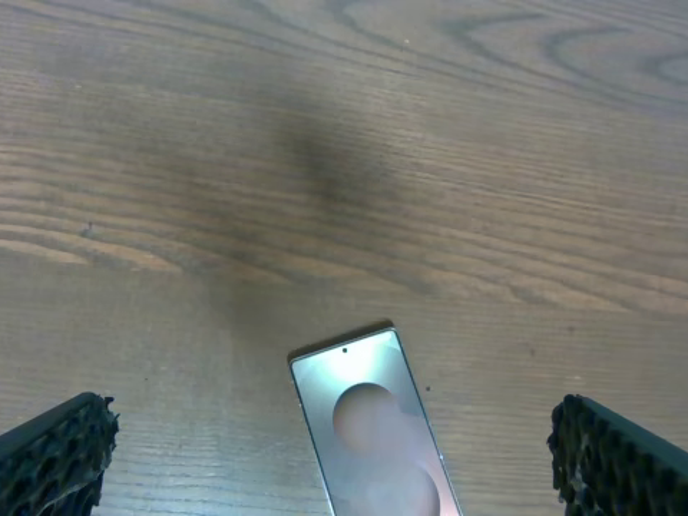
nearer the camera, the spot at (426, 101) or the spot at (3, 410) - The spot at (3, 410)
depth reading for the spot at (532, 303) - 13.9 inches
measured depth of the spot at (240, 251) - 12.8 inches
